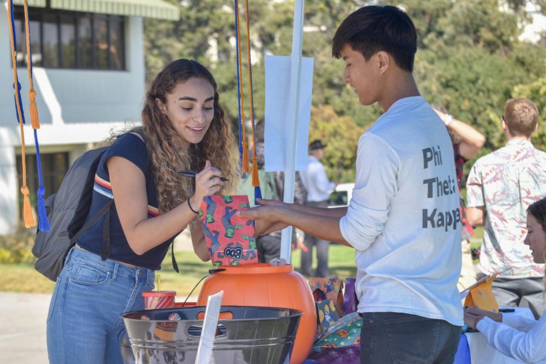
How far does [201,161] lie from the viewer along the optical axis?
18.3ft

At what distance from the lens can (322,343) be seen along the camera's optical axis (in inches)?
220

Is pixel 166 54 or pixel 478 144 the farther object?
pixel 166 54

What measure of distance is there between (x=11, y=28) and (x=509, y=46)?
40.5 metres

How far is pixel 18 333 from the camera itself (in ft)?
45.7

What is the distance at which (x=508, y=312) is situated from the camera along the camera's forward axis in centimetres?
667

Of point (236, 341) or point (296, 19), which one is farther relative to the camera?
point (296, 19)

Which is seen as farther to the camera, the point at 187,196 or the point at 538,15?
the point at 538,15

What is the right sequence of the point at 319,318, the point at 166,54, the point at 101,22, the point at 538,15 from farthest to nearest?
the point at 166,54, the point at 538,15, the point at 101,22, the point at 319,318

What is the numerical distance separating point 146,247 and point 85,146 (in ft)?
93.7

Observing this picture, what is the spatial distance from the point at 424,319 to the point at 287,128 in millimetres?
2743

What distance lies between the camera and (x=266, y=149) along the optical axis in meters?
6.77

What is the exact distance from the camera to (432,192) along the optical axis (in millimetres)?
4181

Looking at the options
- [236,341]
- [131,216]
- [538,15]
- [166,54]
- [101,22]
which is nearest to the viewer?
[236,341]

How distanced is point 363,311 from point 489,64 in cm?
3341

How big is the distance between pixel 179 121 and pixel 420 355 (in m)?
1.41

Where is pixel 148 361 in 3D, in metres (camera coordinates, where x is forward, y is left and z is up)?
(3.84, 0.35, -0.50)

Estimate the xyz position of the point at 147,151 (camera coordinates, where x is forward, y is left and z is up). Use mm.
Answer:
(4920, 447, 107)

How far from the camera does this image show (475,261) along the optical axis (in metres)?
24.0

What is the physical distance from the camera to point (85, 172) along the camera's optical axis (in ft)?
16.9

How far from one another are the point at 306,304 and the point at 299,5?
88.8 inches

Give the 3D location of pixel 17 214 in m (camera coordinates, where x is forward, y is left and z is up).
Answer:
(29.39, 5.44, -0.69)

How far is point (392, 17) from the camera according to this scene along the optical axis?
167 inches
